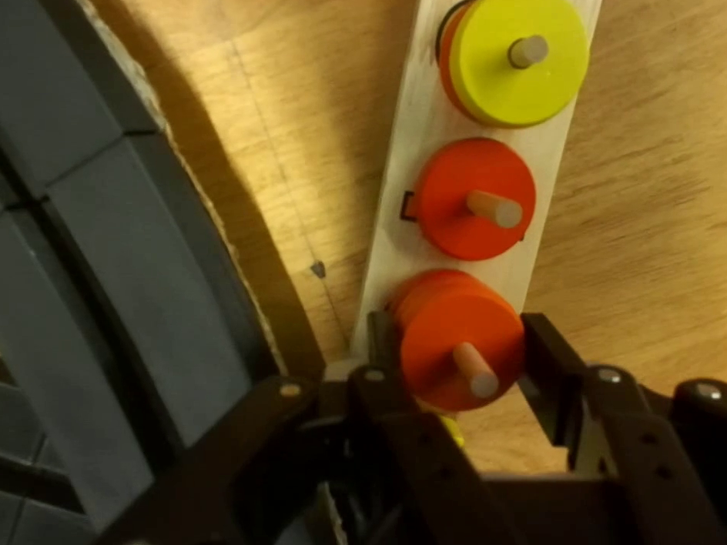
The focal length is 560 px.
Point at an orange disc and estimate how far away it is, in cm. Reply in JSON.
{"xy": [475, 165], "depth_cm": 16.3}
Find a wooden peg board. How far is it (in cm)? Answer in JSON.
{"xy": [431, 124], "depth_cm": 16.8}
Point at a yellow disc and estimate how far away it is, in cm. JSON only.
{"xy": [513, 97], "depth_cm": 14.9}
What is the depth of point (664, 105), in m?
0.188
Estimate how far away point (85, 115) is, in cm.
13.1
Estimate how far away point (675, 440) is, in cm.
9.7
